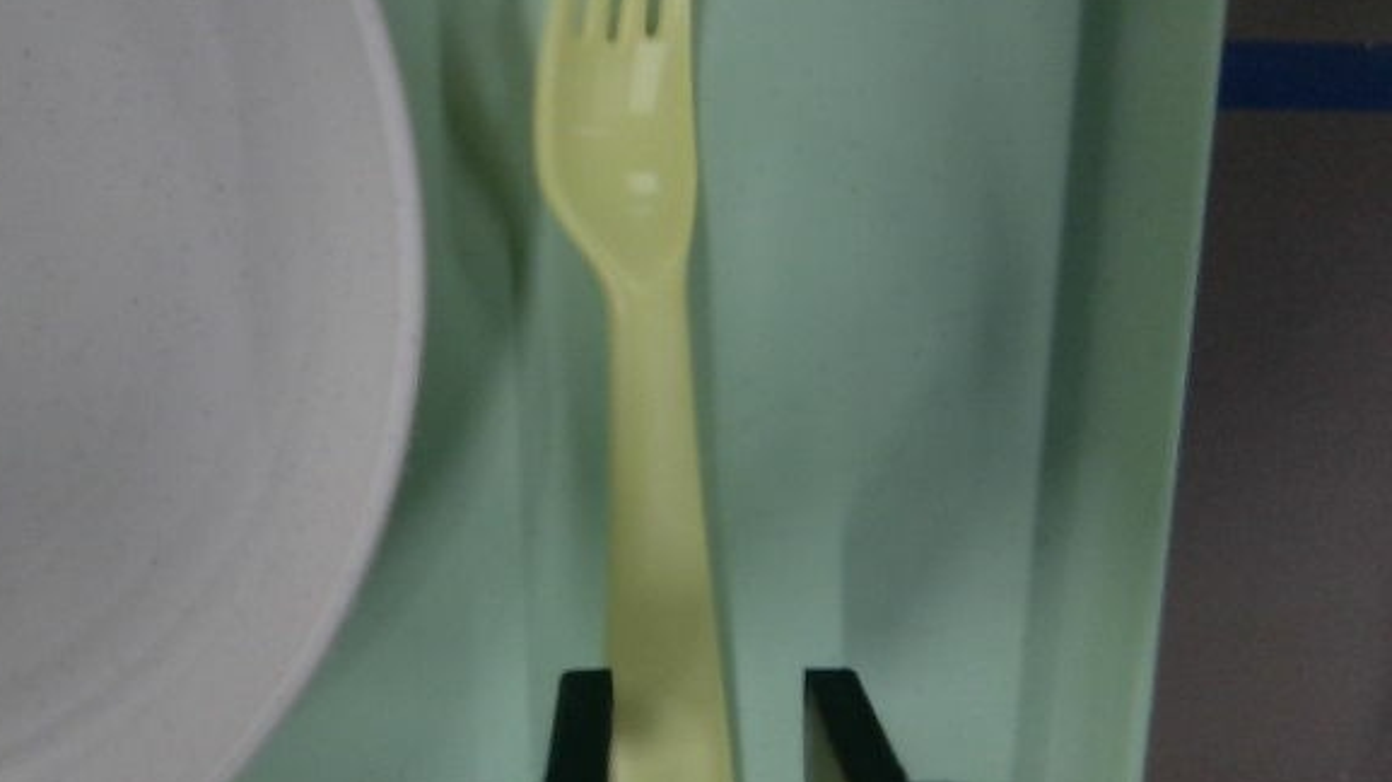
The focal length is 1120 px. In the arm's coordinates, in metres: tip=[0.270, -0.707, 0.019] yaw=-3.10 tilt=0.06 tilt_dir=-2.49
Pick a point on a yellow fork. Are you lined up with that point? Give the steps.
Yellow fork: at (633, 187)
Going straight down, the gripper lands at: (708, 740)
Gap right in the image ≈ -0.009 m
Gap up in the image ≈ 0.079 m
Image right, in the arm's axes = (cos(yaw), sin(yaw)) = (cos(-3.10), sin(-3.10)) = (-0.999, -0.042)
Image up, in the arm's axes = (-sin(yaw), cos(yaw)) = (0.042, -0.999)
Move = gap right × image right + gap up × image up = -0.009 × (-0.999, -0.042) + 0.079 × (0.042, -0.999) = (0.012, -0.079) m
Target = tip + move = (0.270, -0.707) + (0.012, -0.079) = (0.282, -0.786) m
Distance to move = √(0.012² + (-0.079)²) = 0.080 m
Lined up (within 0.02 m)? 0.080 ≥ 0.02, so no
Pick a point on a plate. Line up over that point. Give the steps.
Plate: at (68, 360)
Going straight down, the gripper lands at: (708, 740)
Gap right in the image ≈ -0.089 m
Gap up in the image ≈ 0.057 m
Image right, in the arm's axes = (cos(yaw), sin(yaw)) = (cos(-3.10), sin(-3.10)) = (-0.999, -0.042)
Image up, in the arm's axes = (-sin(yaw), cos(yaw)) = (0.042, -0.999)
Move = gap right × image right + gap up × image up = -0.089 × (-0.999, -0.042) + 0.057 × (0.042, -0.999) = (0.091, -0.053) m
Target = tip + move = (0.270, -0.707) + (0.091, -0.053) = (0.361, -0.760) m
Distance to move = √(0.091² + (-0.053)²) = 0.105 m
Lined up to begin with (within 0.02 m)? 0.105 ≥ 0.02, so no
